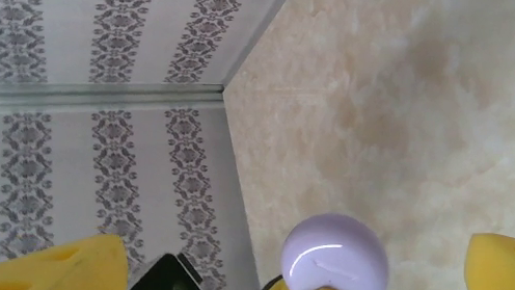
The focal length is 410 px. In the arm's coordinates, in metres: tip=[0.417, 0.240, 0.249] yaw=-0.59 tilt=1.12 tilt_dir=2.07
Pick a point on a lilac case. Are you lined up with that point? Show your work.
Lilac case: at (333, 260)
Going straight down, the gripper lands: right of the image
Offset right in the image ≈ -0.063 m
Offset up in the image ≈ -0.035 m
Image right, in the arm's axes = (cos(yaw), sin(yaw)) = (cos(-0.59), sin(-0.59)) = (0.831, -0.556)
Image up, in the arm's axes = (-sin(yaw), cos(yaw)) = (0.556, 0.831)
Move = offset right × image right + offset up × image up = -0.063 × (0.831, -0.556) + (-0.035) × (0.556, 0.831) = (-0.072, 0.006) m
New position = tip + move = (0.417, 0.240) + (-0.072, 0.006) = (0.345, 0.246) m
Distance to move = √((-0.072)² + 0.006²) = 0.072 m
Lined up (within 0.02 m)? 0.072 ≥ 0.02, so no
